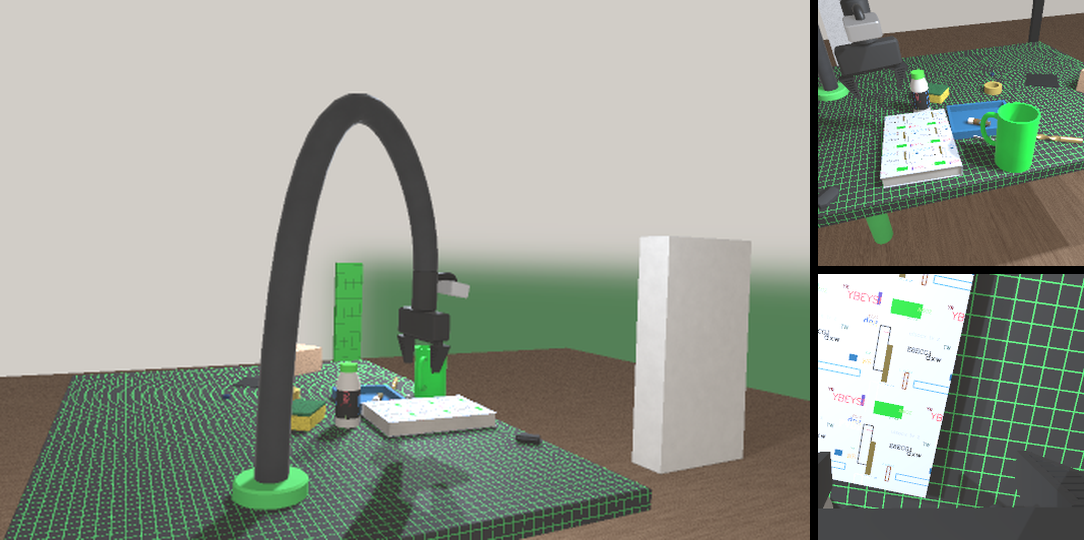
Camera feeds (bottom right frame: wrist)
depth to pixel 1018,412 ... 239 millimetres
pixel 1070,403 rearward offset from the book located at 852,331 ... 43 millimetres
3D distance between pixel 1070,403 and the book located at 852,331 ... 161 millimetres
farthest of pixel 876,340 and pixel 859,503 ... pixel 859,503
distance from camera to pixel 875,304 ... 193 millimetres
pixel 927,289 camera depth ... 192 millimetres
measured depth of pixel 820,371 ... 201 millimetres
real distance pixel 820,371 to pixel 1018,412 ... 142 millimetres
